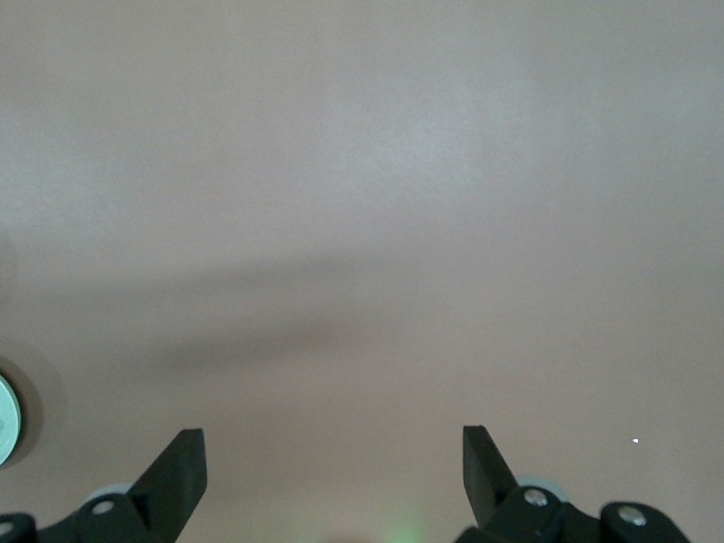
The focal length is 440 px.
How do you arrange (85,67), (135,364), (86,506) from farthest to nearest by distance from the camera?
(135,364) → (85,67) → (86,506)

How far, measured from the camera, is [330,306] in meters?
0.64

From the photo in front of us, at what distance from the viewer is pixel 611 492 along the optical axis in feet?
2.25

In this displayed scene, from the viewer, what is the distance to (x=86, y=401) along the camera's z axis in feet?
2.15

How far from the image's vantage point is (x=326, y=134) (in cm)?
59.8

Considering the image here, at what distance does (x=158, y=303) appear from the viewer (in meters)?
0.63

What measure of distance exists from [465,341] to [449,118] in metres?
0.32

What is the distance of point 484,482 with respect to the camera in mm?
121

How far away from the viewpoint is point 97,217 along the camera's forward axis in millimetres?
611

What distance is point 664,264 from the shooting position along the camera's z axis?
0.63 m

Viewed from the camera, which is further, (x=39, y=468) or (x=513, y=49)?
(x=39, y=468)

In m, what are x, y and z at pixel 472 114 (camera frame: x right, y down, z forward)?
(0.147, -0.217, 0.597)

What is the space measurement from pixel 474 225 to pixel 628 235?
0.737 ft

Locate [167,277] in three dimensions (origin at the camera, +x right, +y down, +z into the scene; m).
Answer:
(-0.284, 0.006, 0.628)

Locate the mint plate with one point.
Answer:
[6, 420]

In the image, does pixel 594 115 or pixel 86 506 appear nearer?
pixel 86 506

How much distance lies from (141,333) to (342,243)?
1.060ft

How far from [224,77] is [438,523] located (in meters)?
0.73
